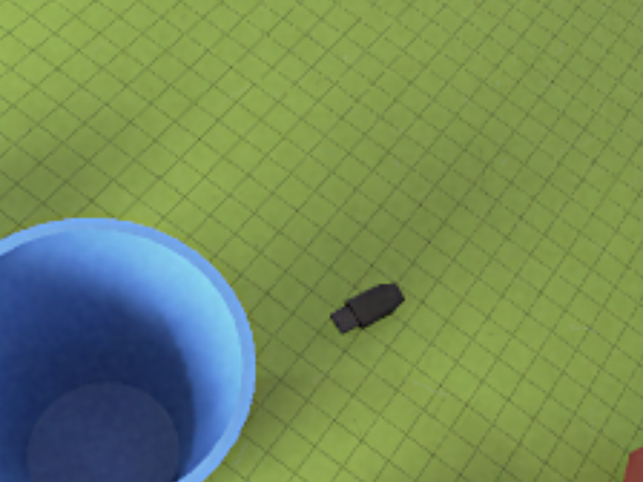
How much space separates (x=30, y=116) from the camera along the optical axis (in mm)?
313

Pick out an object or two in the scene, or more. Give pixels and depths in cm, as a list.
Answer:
- plug (368, 308): 29.7 cm
- cup (84, 374): 26.3 cm

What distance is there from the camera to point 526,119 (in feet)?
1.17

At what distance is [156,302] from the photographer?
229mm

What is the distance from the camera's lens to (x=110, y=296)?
0.757 feet

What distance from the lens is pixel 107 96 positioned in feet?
1.06
